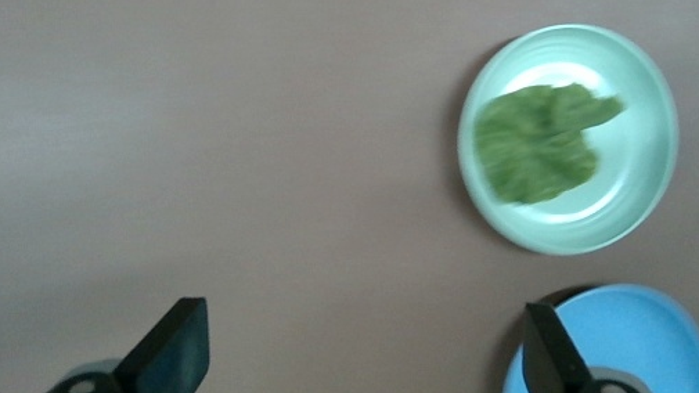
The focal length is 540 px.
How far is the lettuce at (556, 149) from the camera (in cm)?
48.5
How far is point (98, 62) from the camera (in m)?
0.41
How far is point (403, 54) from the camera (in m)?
0.46
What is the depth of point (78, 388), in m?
0.11
